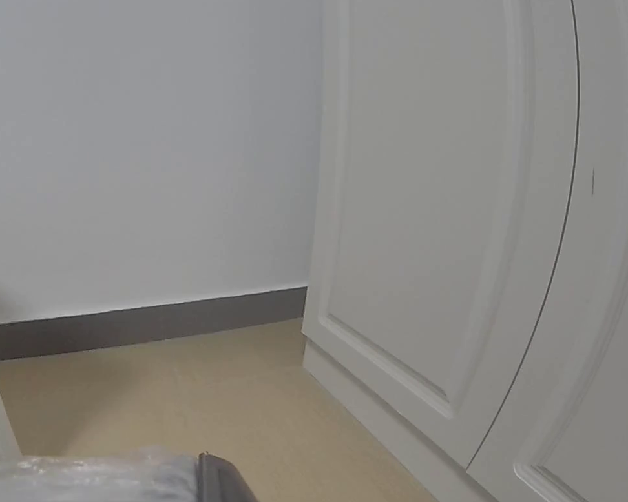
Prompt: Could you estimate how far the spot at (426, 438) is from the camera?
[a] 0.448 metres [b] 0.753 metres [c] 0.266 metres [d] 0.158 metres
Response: [a] 0.448 metres

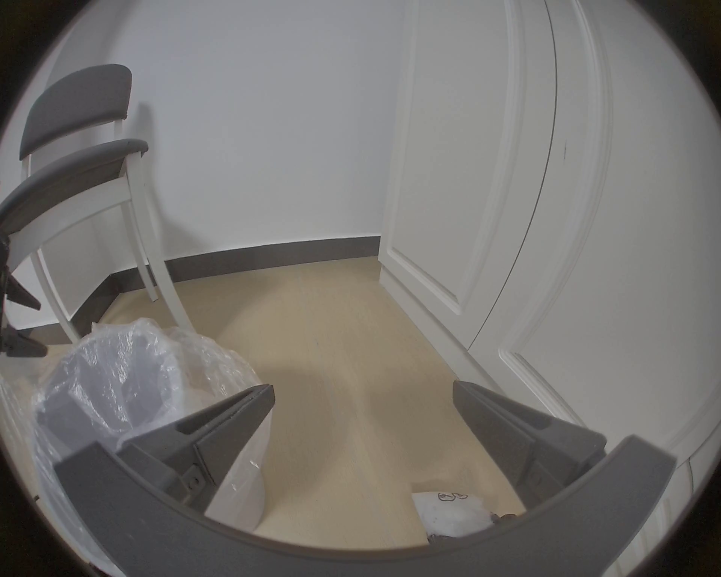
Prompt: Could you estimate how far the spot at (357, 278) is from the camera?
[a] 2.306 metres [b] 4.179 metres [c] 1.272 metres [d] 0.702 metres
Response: [d] 0.702 metres

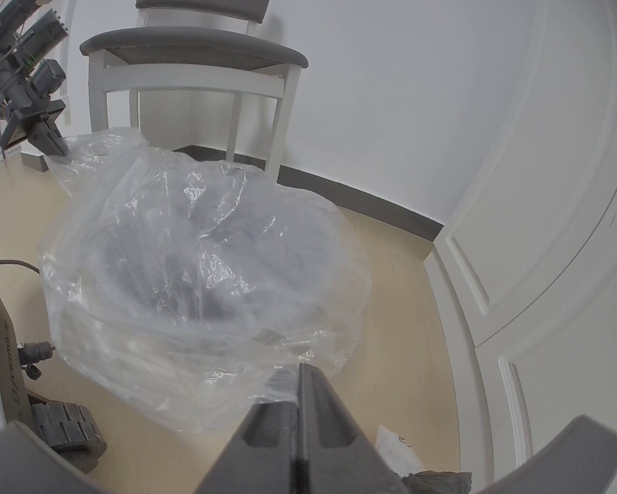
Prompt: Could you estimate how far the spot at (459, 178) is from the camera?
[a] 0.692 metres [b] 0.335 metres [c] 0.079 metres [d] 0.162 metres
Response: [a] 0.692 metres

